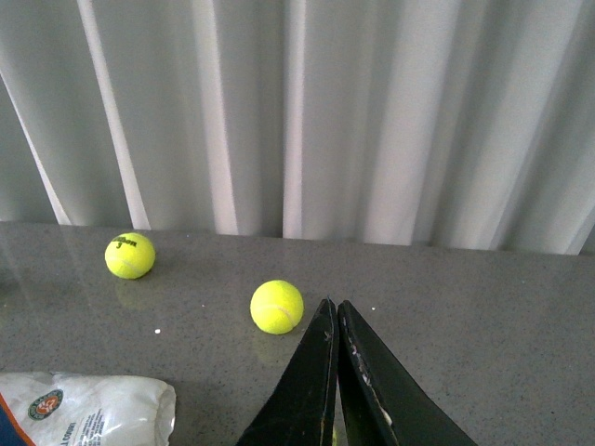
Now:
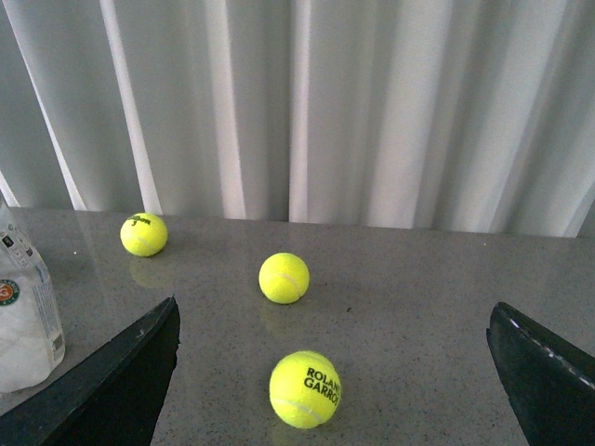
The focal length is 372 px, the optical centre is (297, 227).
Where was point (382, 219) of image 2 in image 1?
[380, 235]
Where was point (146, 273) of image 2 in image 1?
[132, 298]
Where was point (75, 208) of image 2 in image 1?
[59, 222]
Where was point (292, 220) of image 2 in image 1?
[286, 236]
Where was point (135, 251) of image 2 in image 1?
[120, 274]
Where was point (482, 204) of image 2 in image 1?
[483, 221]
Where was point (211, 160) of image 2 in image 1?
[201, 173]
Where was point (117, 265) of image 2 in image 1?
[102, 288]
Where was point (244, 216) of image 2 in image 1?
[236, 231]
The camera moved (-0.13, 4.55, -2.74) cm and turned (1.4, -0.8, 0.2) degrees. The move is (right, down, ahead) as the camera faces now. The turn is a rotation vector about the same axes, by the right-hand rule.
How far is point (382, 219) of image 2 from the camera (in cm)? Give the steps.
In image 1: (380, 235)
Lens distortion: small
With the camera's turn undone = (380, 235) rotated by (-1.4, 0.8, -0.2) degrees = (386, 244)
Parallax in y = 244 − 219 = 25 px
Pixels from centre = 244 − 227 = 17 px
Depth = (focal length × move down − pixels from centre × move ahead) / parallax = (372 × 4.55 − 17 × (-2.74)) / 25 = (1692.6 − (-46.58)) / 25 = 1739.18 / 25 = 69.6 cm
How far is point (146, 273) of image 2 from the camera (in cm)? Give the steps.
In image 1: (132, 298)
Lens distortion: small
With the camera's turn undone = (132, 298) rotated by (-1.4, 0.8, -0.2) degrees = (138, 308)
Parallax in y = 308 − 273 = 35 px
Pixels from centre = 308 − 227 = 81 px
Depth = (focal length × move down − pixels from centre × move ahead) / parallax = (372 × 4.55 − 81 × (-2.74)) / 35 = (1692.6 − (-221.94)) / 35 = 1914.54 / 35 = 54.7 cm
